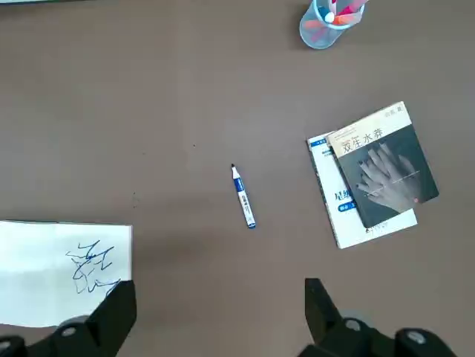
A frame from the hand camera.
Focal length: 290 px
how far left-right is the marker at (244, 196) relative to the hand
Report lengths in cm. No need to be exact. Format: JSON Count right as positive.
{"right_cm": 2}
